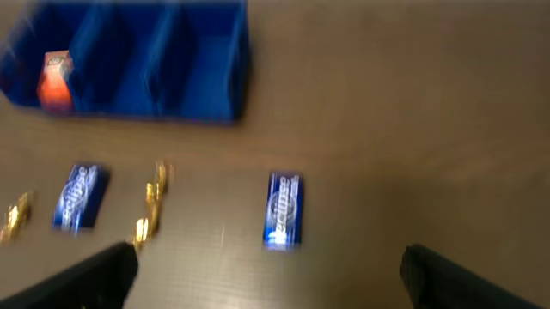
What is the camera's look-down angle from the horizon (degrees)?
65°
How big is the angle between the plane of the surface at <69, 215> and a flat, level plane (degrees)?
4°
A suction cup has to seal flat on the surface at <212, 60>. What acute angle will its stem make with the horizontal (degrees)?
88°
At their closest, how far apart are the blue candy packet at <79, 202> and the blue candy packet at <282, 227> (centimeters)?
20 centimeters
